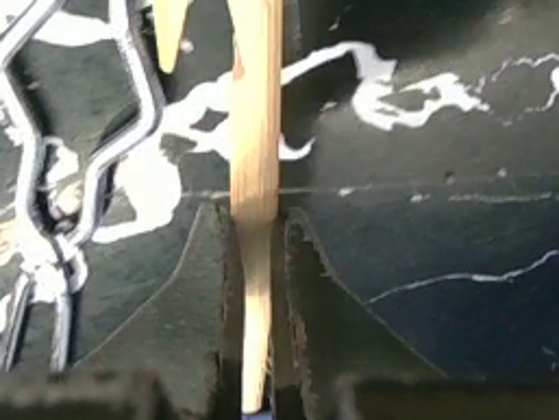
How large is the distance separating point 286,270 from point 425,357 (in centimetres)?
3.1

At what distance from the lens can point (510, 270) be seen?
0.179m

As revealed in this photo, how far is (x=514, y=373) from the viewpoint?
201 millimetres

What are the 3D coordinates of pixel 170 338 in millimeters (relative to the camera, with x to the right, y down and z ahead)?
(-11, 13, 88)

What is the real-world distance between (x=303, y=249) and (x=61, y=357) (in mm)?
45

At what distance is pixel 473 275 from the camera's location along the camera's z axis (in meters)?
0.182

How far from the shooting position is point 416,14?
0.142 meters

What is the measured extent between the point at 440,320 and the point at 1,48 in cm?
11.0

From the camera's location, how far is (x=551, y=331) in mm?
189

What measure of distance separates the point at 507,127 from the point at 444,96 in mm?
13

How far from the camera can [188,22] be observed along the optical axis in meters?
0.152

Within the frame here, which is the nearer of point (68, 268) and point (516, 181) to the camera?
point (516, 181)

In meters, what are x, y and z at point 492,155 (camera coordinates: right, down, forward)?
(0.040, -0.010, 0.159)

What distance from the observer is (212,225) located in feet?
0.427

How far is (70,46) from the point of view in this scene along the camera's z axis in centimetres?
16.1

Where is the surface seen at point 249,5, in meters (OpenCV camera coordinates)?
(-0.004, -0.027, 0.110)

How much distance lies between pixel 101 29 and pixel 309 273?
73 millimetres

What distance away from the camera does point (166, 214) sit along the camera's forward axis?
0.188 metres

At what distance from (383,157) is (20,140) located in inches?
3.06
